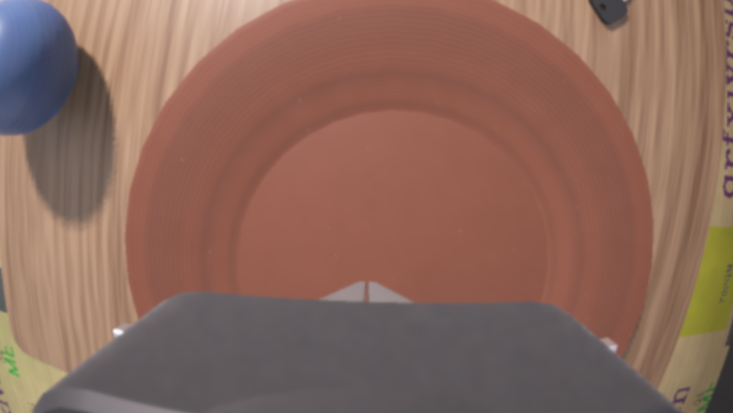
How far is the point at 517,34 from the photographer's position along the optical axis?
5.72 inches

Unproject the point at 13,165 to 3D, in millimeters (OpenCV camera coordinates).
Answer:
(-205, -23, 174)

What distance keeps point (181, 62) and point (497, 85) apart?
139 millimetres

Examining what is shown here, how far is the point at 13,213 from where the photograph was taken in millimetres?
178

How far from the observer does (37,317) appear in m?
0.187

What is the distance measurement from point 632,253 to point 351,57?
0.151 metres

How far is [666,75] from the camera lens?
16.0 cm

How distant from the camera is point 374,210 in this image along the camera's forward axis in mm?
169

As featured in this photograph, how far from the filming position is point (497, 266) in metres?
0.171

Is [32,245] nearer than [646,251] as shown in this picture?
No

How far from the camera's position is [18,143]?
172 mm

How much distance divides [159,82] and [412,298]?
0.152 metres

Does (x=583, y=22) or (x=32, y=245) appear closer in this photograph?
(x=583, y=22)

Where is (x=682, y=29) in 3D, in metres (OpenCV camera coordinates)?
(0.167, -0.093, 0.155)

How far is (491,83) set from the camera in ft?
0.505

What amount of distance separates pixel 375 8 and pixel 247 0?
0.060m

